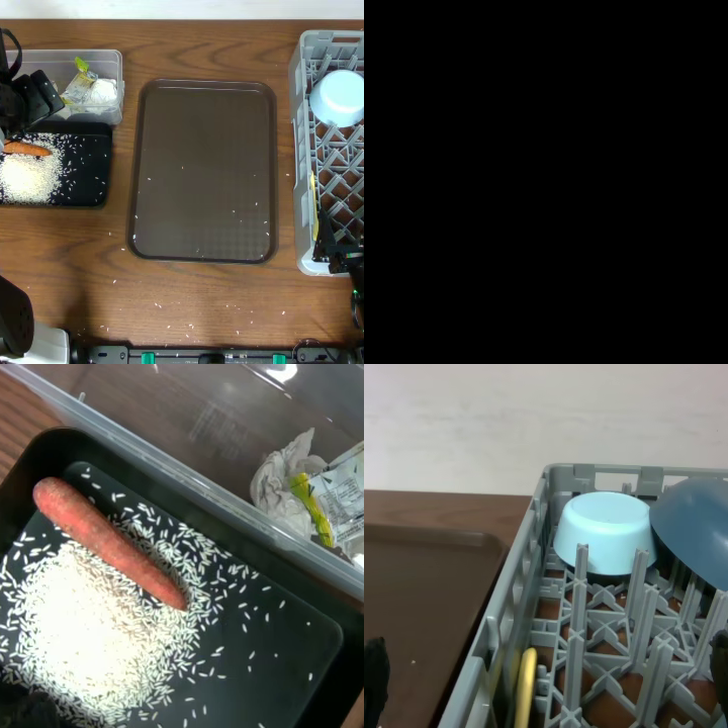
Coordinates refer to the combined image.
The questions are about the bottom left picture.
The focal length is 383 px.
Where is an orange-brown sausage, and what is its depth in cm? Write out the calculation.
Location: (107, 540)
Opposite edges: (37, 483), (186, 609)
Apparent span = √((186 − 37)² + (609 − 483)²) = 195 px
Physical span ≈ 13.1 cm
Distance = focal length × physical span ÷ apparent span = 383 × 13.1 ÷ 195 = 25.7 cm
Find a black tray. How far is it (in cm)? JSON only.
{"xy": [324, 657], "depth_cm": 30.2}
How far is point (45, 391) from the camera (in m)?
0.19
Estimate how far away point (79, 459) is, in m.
0.28
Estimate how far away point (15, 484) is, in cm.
24.4
